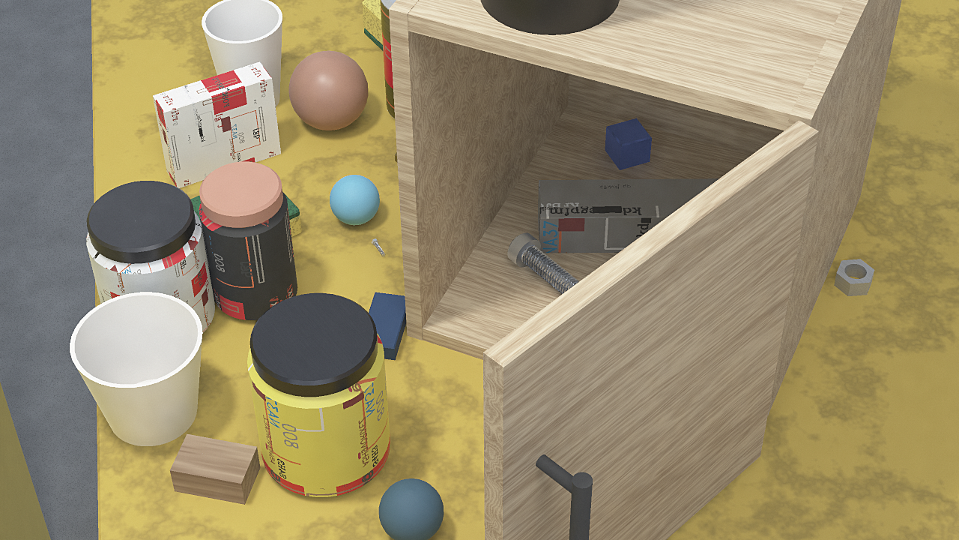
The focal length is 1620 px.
For this image, determine the depth of the cup at <141, 355>. Round it.
Depth: 1.2 m.
Pixel <526, 399> closer than pixel <210, 296>?
Yes
What's the depth of pixel <784, 331> in this frame? Round it.
Its depth is about 1.1 m.
